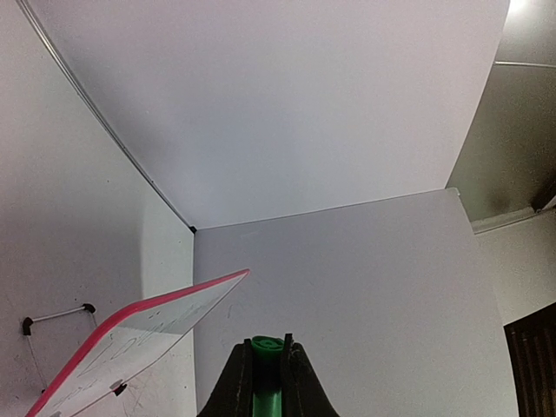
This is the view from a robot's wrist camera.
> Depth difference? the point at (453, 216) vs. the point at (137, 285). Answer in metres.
0.32 m.
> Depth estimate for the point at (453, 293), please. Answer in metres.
0.78 m.
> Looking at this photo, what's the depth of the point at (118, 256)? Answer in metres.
0.54 m.
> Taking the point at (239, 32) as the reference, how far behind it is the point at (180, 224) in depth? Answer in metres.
0.43 m.
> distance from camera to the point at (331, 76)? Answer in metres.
0.56 m.
